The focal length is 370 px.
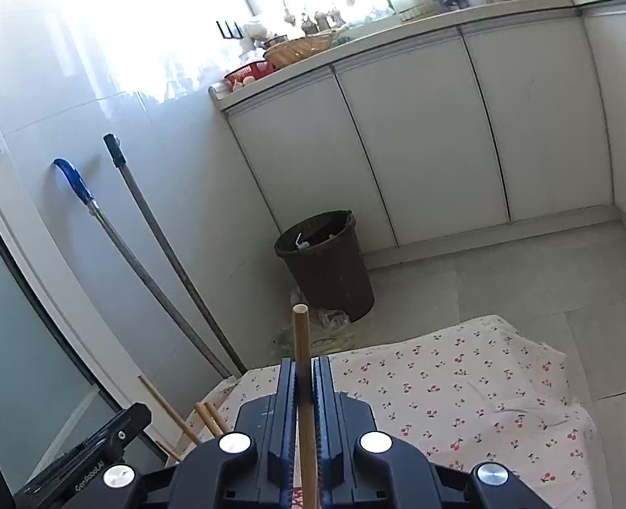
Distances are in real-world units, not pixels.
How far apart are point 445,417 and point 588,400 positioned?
42.9 cm

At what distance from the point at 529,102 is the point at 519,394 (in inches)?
35.01

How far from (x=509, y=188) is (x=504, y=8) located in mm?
565

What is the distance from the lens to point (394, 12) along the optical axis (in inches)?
51.18

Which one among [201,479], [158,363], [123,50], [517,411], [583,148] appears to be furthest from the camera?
[583,148]

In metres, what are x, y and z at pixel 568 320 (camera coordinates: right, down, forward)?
(0.651, 0.157, 0.778)

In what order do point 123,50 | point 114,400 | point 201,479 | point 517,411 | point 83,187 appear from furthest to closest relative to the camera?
point 123,50, point 83,187, point 114,400, point 517,411, point 201,479

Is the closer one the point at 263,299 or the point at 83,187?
the point at 83,187

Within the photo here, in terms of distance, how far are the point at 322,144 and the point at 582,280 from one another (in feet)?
2.949

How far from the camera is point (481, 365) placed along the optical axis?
1.579 feet

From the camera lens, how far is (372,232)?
128.0cm

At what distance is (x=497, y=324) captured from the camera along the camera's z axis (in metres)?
0.548

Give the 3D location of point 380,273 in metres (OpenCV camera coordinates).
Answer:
(0.246, 0.068, 1.346)

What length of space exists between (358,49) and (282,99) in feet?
0.956

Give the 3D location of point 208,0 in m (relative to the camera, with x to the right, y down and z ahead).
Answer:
(-0.420, -1.058, 1.239)

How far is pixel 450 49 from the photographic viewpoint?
2.961 feet

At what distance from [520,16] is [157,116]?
3.474 ft

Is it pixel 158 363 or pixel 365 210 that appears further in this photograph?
pixel 365 210

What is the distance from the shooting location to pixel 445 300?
3.498 ft

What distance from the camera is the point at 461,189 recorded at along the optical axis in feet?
3.655

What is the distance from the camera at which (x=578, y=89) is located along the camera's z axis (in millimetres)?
828

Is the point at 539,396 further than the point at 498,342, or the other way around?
the point at 498,342

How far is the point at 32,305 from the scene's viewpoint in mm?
430
